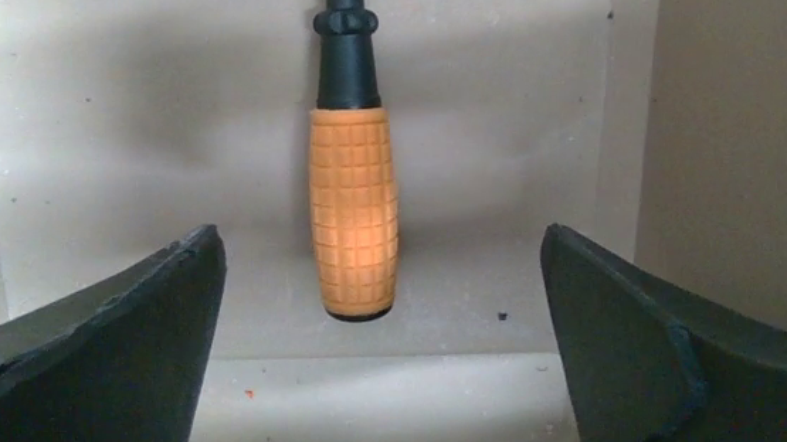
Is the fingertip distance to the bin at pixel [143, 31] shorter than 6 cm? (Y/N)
N

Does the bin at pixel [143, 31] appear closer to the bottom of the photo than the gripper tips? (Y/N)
N.

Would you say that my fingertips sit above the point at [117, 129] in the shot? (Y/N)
N.

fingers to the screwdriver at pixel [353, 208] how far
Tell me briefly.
The screwdriver at pixel [353, 208] sits 1.3 cm from the gripper's fingertips.

